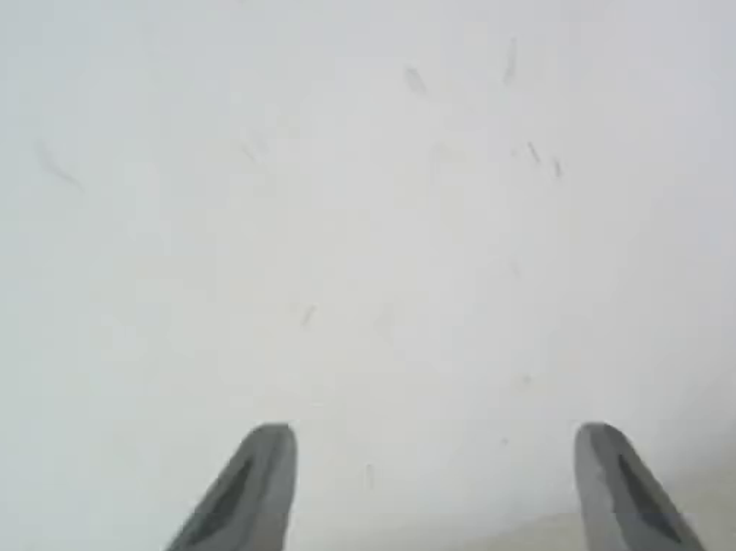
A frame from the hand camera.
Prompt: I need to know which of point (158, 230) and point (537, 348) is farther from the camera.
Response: Point (537, 348).

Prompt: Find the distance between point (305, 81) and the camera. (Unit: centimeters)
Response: 42.6 cm.

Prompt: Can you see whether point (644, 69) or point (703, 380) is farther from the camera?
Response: Point (703, 380).

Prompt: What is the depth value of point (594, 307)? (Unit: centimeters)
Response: 51.4 cm.

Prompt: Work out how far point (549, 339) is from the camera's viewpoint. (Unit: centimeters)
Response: 51.0 cm.

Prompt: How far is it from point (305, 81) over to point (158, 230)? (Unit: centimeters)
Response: 11.6 cm.

